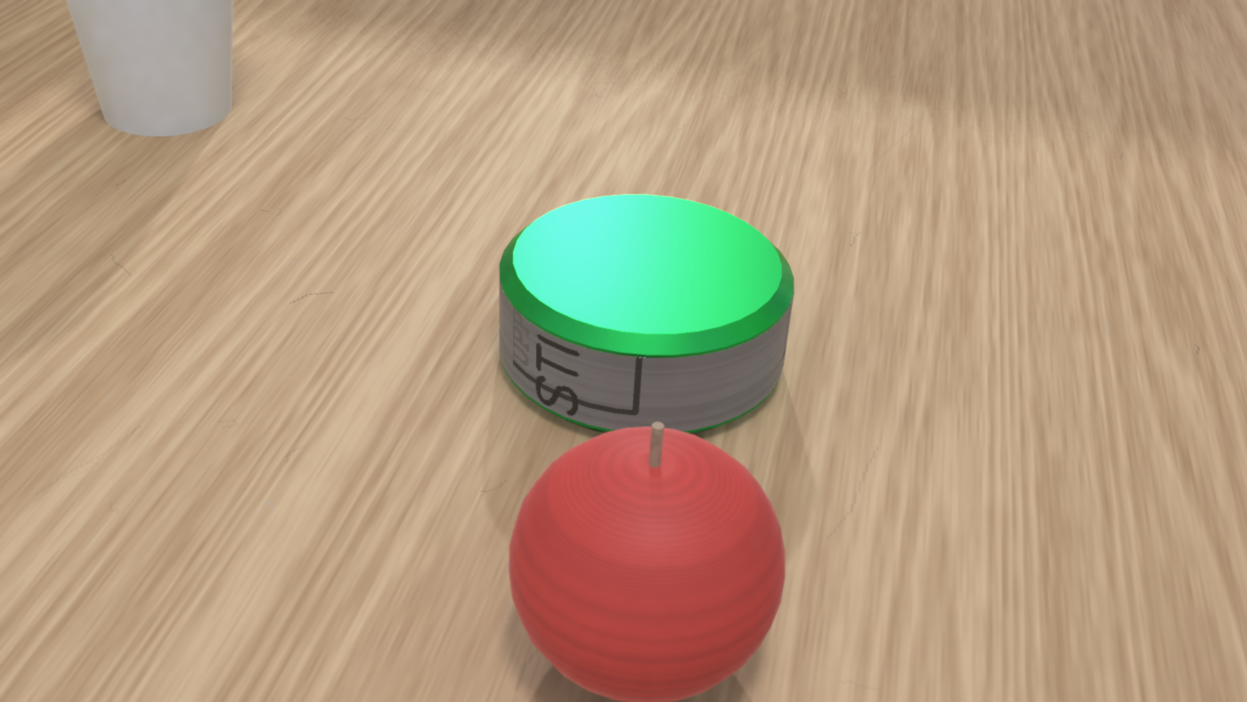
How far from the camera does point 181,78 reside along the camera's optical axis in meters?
0.504

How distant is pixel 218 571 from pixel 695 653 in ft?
0.410

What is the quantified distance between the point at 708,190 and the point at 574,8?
0.184 m

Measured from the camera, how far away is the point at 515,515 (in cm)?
35.2

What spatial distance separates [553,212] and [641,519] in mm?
159

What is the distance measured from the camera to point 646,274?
15.18 inches

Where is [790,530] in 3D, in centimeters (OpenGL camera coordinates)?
(4.3, -4.6, -35.3)

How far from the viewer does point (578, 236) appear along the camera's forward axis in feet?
1.316

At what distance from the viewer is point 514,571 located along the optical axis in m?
0.289

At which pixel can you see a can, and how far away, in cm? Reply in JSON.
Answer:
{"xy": [644, 314], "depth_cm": 36.9}

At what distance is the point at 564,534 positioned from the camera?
278 millimetres

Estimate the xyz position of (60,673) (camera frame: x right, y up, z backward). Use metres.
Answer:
(-0.124, -0.071, -0.302)

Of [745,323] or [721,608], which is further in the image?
[745,323]

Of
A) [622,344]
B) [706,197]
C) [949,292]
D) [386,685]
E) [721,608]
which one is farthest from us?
[706,197]

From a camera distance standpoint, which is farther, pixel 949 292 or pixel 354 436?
pixel 949 292

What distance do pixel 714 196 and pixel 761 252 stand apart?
0.105m

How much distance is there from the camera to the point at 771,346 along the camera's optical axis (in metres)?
0.381

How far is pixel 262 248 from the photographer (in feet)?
1.489
